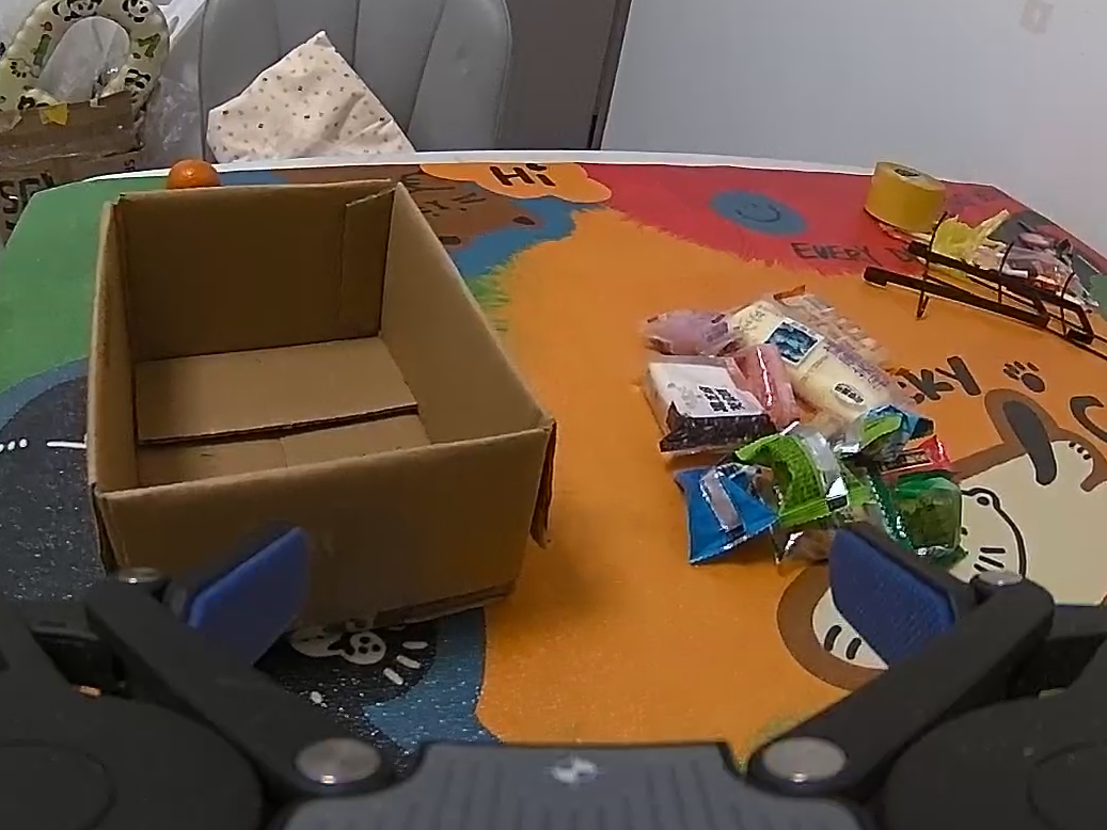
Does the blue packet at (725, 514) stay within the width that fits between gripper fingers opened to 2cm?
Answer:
No
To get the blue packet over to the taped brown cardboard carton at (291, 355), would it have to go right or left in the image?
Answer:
Left
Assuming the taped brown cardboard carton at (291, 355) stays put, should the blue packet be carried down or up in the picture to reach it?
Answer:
Up
